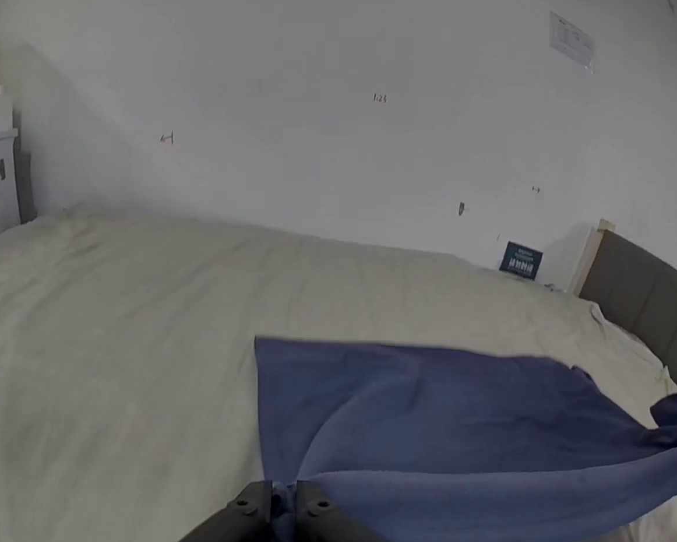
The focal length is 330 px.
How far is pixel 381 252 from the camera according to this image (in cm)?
96.3

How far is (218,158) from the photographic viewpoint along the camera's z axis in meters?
0.976

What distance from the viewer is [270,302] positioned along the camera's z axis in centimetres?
53.0

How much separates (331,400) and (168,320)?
0.856 ft

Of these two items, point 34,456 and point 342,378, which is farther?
point 342,378

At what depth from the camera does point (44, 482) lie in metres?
0.159

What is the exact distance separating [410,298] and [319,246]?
1.016 ft

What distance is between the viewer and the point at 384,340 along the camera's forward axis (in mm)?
495

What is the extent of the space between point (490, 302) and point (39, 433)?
0.885 metres

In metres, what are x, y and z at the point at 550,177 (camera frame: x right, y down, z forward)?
(0.770, -0.371, 1.044)

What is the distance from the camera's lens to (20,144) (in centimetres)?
84.2

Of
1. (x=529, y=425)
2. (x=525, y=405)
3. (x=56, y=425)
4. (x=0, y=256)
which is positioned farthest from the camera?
(x=0, y=256)

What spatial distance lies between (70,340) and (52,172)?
1.039 meters

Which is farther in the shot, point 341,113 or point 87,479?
point 341,113

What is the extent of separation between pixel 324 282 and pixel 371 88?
66.4 cm

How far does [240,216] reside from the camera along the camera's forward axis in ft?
3.431

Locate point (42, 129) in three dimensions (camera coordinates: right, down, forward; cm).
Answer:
(-105.2, -62.0, 84.1)

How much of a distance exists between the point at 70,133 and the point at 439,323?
131.0 centimetres

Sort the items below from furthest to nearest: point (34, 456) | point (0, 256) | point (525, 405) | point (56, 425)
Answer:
point (0, 256)
point (525, 405)
point (56, 425)
point (34, 456)

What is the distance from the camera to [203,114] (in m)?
0.923

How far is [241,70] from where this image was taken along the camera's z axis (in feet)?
2.902

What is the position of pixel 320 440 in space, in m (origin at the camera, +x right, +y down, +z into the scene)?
(-0.013, 0.152, 0.270)
